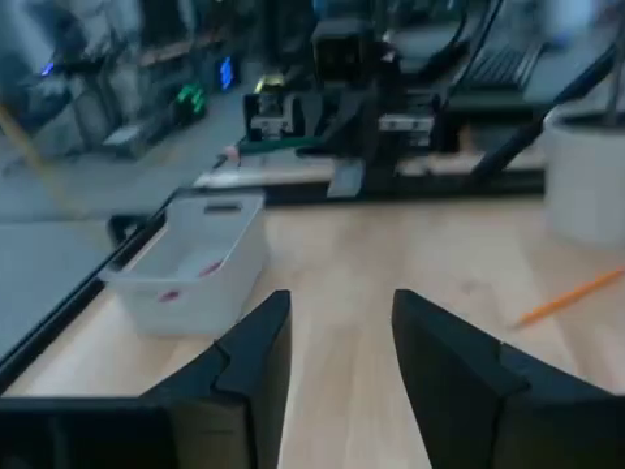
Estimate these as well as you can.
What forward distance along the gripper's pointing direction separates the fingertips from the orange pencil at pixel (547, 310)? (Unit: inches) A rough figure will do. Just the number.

11

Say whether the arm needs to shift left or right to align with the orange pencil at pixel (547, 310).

right

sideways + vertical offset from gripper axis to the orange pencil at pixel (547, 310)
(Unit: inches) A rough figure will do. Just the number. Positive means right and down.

[9, 6]

